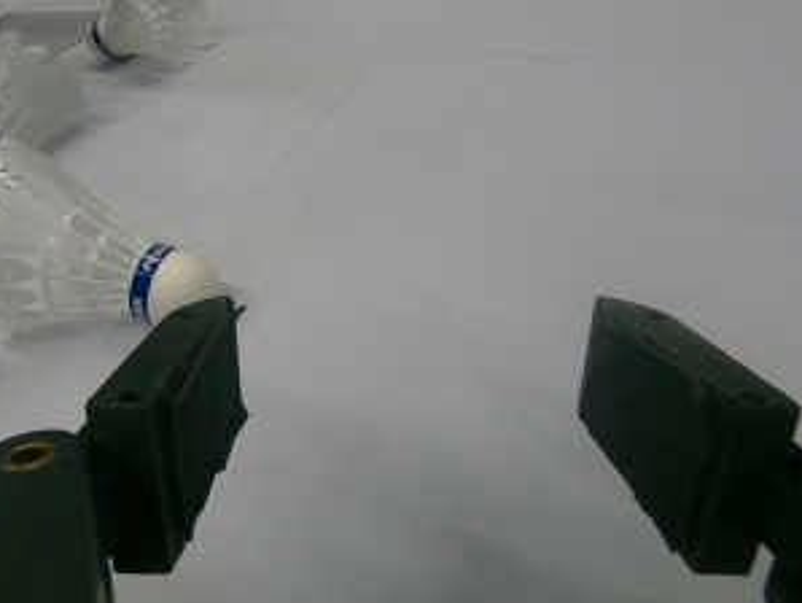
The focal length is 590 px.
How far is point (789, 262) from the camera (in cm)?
16.7
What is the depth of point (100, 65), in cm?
37.3
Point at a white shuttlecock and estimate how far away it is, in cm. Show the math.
Pixel: (146, 28)
Edges: (90, 32), (208, 32)
Apparent span = 208 - 90 = 118 px
Real span: about 7.3 cm
Distance = focal length * real span / apparent span = 590 * 7.3 / 118 = 36.5 cm
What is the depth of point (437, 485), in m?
0.138
